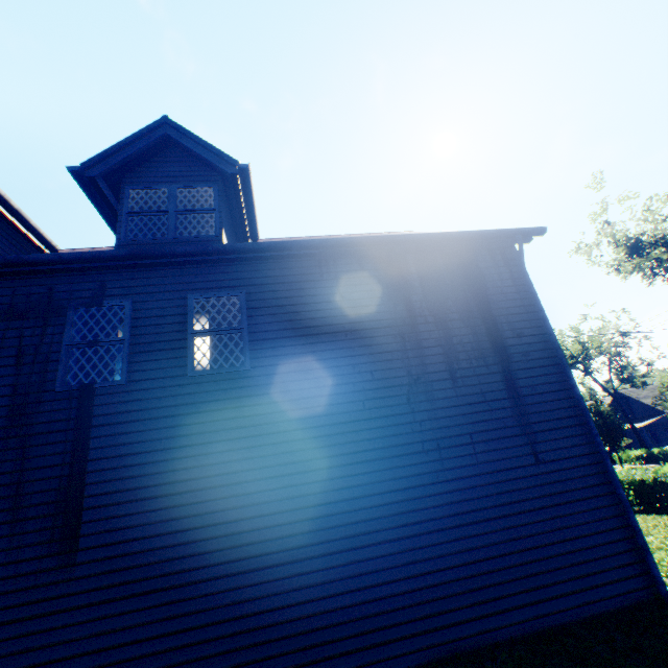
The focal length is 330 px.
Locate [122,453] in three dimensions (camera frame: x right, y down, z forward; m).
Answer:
(-3.24, 1.83, 5.12)

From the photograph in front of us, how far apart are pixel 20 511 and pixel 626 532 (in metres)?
9.32

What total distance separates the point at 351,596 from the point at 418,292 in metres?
5.28

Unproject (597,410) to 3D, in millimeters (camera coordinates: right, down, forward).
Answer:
(25546, 7436, 32375)

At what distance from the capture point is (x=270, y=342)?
6.11 meters

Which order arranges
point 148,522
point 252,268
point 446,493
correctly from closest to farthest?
1. point 148,522
2. point 446,493
3. point 252,268

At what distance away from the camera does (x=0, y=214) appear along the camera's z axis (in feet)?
23.6

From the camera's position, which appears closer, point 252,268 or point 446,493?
point 446,493

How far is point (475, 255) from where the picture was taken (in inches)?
294

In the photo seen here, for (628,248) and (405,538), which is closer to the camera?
(405,538)

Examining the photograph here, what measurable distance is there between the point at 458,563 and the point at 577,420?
11.3ft

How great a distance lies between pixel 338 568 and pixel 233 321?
4.57 metres

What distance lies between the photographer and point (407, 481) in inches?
214

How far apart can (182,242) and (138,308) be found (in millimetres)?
1737

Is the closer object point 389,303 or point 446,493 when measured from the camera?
point 446,493

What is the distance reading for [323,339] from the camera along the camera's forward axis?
625 centimetres

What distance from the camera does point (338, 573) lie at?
15.9 feet

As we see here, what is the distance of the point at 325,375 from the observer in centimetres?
598

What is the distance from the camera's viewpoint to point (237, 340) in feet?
21.1

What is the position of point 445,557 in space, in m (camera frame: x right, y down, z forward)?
(1.69, 3.40, 5.08)

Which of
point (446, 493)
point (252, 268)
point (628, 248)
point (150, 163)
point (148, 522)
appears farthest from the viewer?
point (628, 248)

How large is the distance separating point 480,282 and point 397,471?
4.33m

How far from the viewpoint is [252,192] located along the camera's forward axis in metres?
7.76
